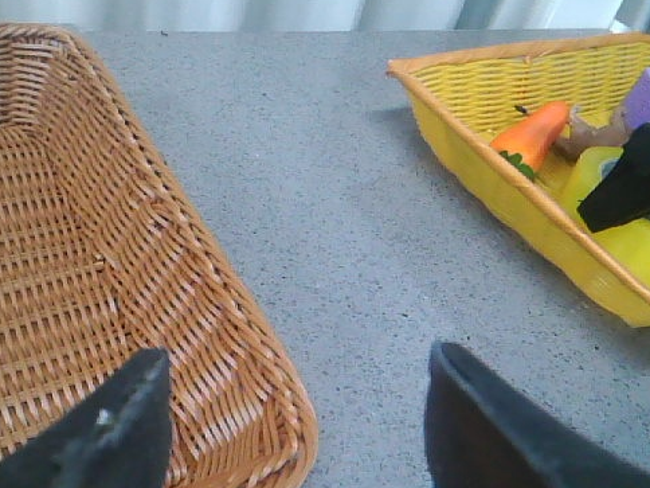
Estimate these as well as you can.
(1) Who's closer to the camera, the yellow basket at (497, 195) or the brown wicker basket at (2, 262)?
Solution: the brown wicker basket
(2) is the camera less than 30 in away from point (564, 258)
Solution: Yes
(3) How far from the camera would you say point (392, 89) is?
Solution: 23.7 in or so.
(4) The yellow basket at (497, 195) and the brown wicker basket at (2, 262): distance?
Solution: ~12.1 in
